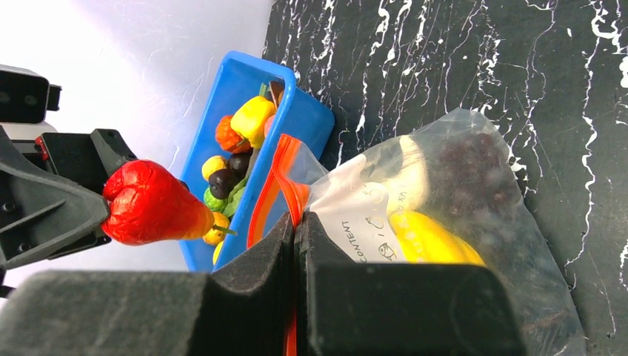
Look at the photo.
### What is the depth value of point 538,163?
~30.8 centimetres

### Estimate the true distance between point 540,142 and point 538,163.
~2.1 centimetres

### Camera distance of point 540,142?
~30.9 centimetres

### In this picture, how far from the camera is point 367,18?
~53.6 centimetres

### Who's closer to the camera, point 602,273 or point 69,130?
point 602,273

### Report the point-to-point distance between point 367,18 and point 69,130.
~59.6 centimetres

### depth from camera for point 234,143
~65.2 centimetres

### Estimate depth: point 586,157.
~28.1 centimetres

